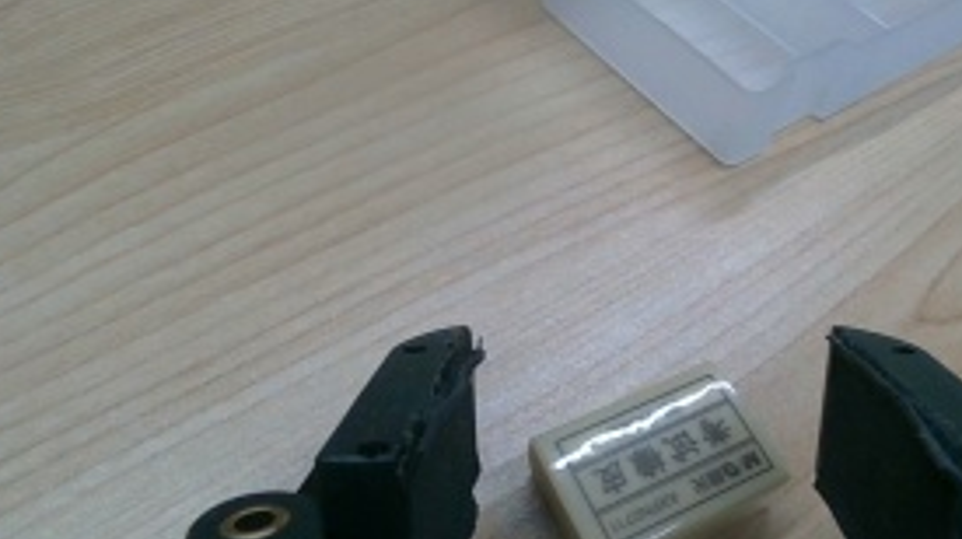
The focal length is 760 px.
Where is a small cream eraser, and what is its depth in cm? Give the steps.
Pixel: (652, 470)
Opposite edges: (562, 517), (747, 419)
Size in the image = sqrt((747 - 562)^2 + (517 - 419)^2) = 209 px
Actual size: about 3.2 cm
Distance from the camera = focal length * actual size / size in the image = 760 * 3.2 / 209 = 11.6 cm
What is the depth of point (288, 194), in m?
0.150
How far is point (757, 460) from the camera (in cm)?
11.2
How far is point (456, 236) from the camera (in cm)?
14.7
